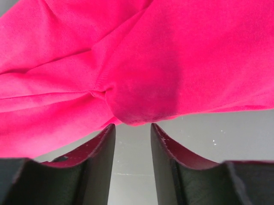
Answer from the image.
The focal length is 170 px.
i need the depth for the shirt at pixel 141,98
12.9 centimeters
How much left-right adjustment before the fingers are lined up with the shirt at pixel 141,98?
Right 0.7 centimeters
